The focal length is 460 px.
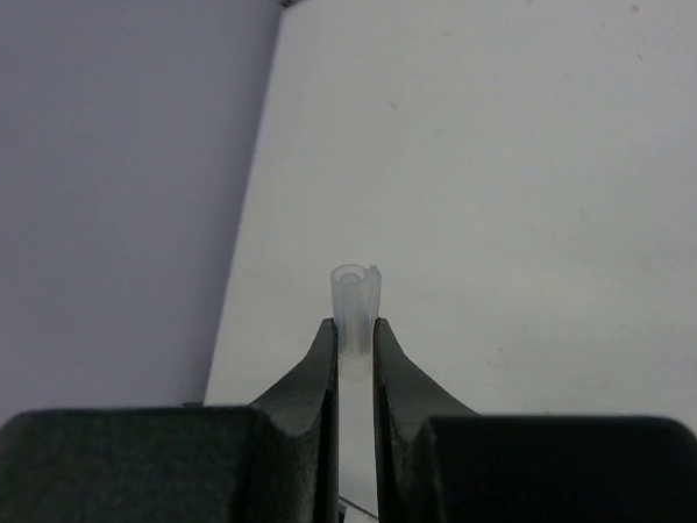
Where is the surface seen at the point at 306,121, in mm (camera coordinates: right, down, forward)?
(-55, -184, 604)

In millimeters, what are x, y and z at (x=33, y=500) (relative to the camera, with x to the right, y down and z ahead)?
(-21, 16, 31)

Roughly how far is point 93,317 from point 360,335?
637mm

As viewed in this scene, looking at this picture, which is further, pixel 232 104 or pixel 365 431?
pixel 232 104

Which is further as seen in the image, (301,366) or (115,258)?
(115,258)

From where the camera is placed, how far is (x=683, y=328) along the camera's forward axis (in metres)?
0.296

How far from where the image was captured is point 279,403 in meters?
0.083

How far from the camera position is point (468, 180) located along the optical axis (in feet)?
1.396

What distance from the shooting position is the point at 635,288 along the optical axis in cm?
31.9

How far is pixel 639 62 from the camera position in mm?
340

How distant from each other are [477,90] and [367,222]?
6.85 inches

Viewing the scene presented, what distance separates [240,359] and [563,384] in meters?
0.420

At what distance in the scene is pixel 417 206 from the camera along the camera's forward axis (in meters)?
0.461

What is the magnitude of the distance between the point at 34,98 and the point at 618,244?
27.52 inches

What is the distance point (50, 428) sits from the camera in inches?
1.37

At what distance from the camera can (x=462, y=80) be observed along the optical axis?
17.60 inches

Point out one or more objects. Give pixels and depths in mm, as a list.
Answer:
- small translucent pen cap (354,296): 134 mm

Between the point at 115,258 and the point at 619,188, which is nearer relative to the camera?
the point at 619,188
